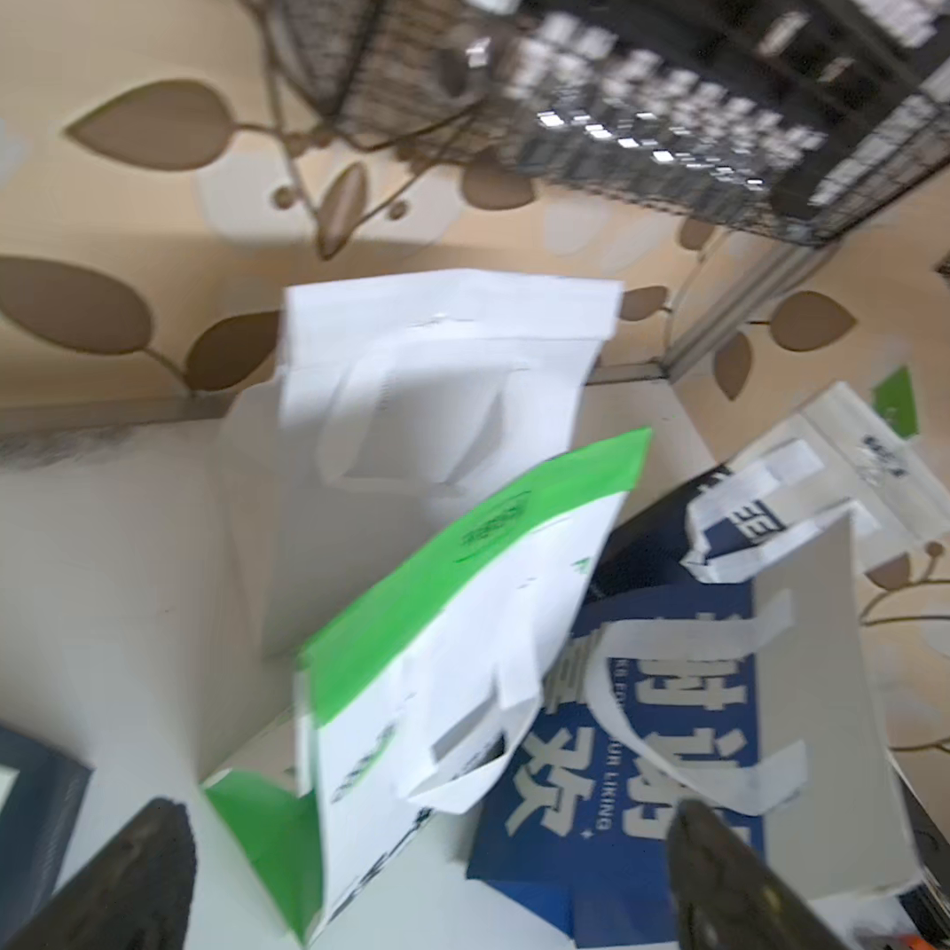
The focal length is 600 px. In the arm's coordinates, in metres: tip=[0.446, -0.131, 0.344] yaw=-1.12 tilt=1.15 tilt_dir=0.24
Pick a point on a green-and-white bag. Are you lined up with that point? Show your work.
Green-and-white bag: pixel (398, 737)
Spot straight below the gripper: (182, 925)
Error right in the image ≈ 0.053 m
Error up in the image ≈ 0.057 m
Image right, in the arm's axes = (cos(yaw), sin(yaw)) = (cos(-1.12), sin(-1.12)) = (0.436, -0.900)
Image up, in the arm's axes = (-sin(yaw), cos(yaw)) = (0.900, 0.436)
Move = error right × image right + error up × image up = 0.053 × (0.436, -0.900) + 0.057 × (0.900, 0.436) = (0.074, -0.023) m
Goal = tip + move = (0.446, -0.131) + (0.074, -0.023) = (0.520, -0.154) m
Distance to move = √(0.074² + (-0.023)²) = 0.077 m
Lined up (within 0.02 m)? 0.077 ≥ 0.02, so no
